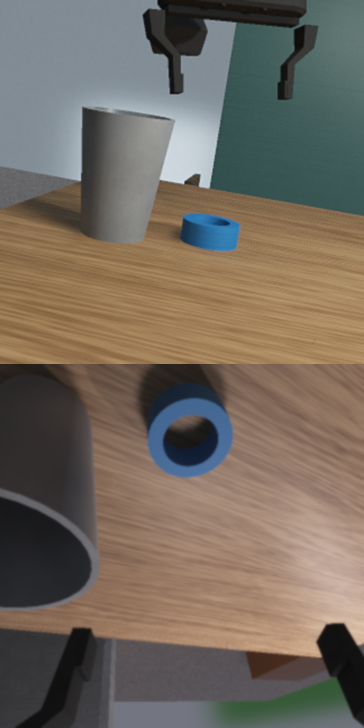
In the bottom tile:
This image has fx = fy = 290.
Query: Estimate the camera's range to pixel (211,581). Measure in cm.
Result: 32.0 cm
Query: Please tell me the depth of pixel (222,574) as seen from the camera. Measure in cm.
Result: 31.1 cm
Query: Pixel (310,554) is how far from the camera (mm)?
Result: 299 mm
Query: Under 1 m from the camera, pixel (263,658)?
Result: nope
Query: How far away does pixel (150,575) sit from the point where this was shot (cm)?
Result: 29.7 cm
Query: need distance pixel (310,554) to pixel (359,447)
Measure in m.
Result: 0.126 m
